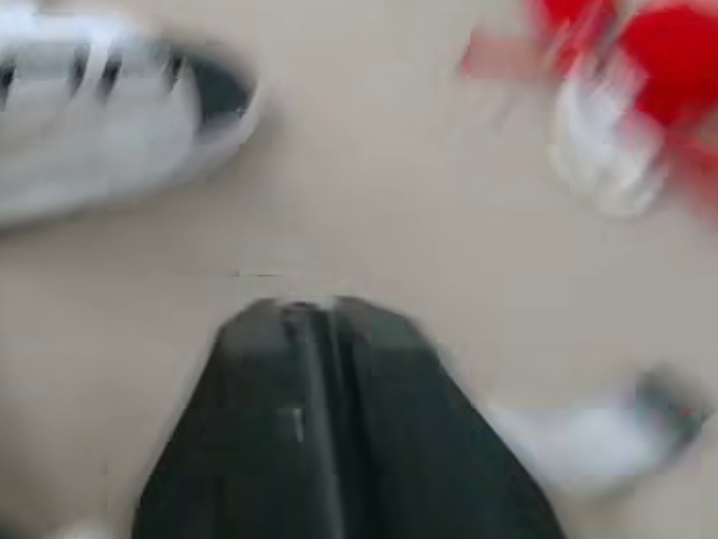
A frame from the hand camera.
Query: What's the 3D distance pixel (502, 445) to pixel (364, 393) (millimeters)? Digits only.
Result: 12
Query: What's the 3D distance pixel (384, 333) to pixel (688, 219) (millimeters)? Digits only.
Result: 310
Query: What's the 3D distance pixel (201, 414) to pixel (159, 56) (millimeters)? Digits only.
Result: 232
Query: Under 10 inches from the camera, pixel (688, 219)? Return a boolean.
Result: False
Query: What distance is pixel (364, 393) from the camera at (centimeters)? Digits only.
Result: 7.0
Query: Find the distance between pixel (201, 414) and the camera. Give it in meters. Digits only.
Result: 0.071
